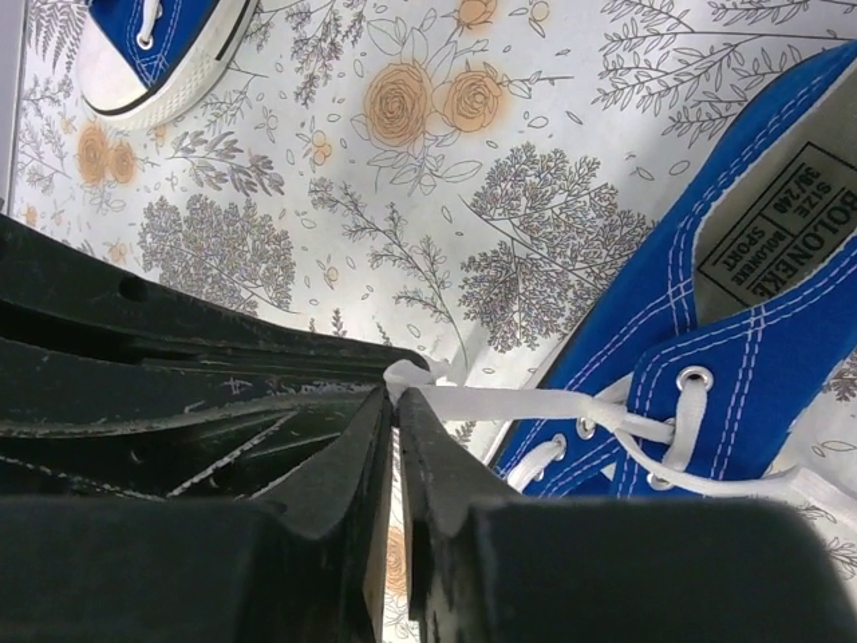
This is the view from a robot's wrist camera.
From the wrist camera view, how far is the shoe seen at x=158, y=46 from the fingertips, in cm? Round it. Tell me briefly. Something like 28 cm.
